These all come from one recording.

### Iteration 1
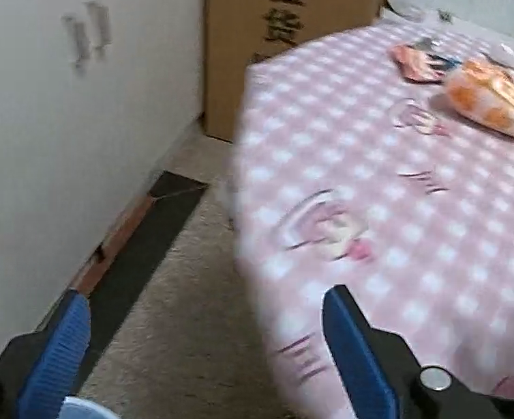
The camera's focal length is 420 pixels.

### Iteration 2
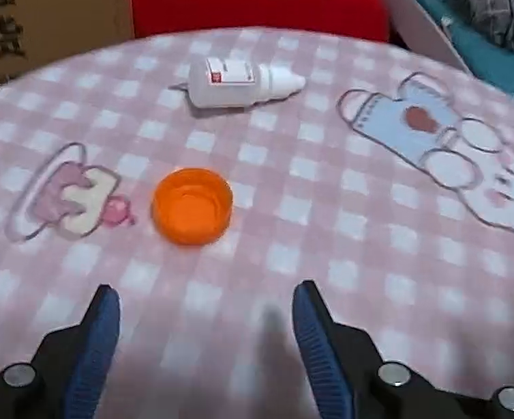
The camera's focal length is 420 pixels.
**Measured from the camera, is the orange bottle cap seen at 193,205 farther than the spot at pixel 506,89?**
No

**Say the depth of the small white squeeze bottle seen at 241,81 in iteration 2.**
18.7 cm

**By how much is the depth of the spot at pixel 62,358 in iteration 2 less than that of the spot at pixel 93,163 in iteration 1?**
75.4 cm

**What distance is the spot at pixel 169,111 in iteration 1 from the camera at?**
110.9 cm

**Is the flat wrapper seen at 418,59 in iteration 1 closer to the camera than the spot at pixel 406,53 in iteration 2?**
No

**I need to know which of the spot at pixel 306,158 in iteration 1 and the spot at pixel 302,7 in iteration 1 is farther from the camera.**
The spot at pixel 302,7 in iteration 1

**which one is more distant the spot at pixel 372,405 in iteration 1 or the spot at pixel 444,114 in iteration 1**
The spot at pixel 444,114 in iteration 1

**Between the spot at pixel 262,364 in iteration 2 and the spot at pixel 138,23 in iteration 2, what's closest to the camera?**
The spot at pixel 262,364 in iteration 2

